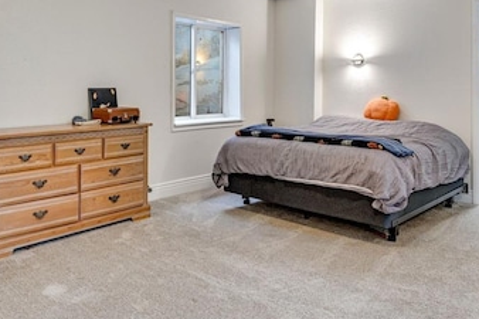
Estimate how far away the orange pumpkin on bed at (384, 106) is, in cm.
510.9
